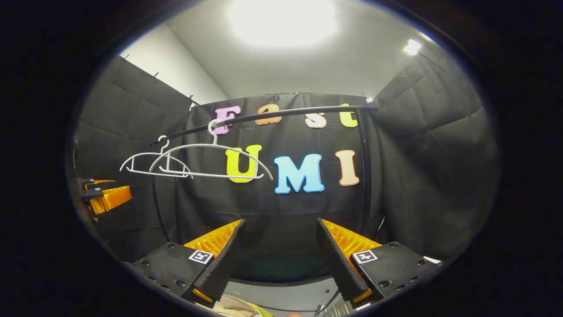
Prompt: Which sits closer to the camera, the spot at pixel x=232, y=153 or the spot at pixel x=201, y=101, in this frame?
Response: Comparing the spot at pixel x=232, y=153 and the spot at pixel x=201, y=101, the smaller distance from the camera belongs to the spot at pixel x=232, y=153.

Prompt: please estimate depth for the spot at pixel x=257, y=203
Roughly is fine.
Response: The picture puts the spot at pixel x=257, y=203 at a depth of 92 centimetres.

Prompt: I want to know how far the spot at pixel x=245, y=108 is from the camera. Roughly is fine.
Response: The distance from the camera to the spot at pixel x=245, y=108 is 121 centimetres.

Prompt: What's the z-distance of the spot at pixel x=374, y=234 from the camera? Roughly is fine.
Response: Along the camera's viewing axis, the spot at pixel x=374, y=234 is 73 centimetres out.

